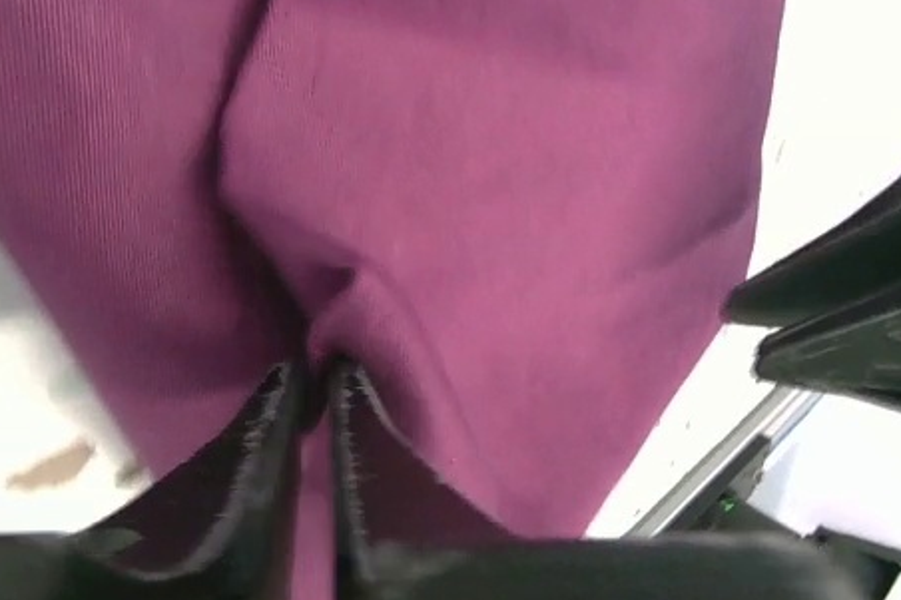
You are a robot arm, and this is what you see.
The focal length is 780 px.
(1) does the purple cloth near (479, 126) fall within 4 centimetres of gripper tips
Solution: no
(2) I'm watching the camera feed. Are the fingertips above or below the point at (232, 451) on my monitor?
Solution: above
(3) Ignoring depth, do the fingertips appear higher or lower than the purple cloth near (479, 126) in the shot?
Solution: lower
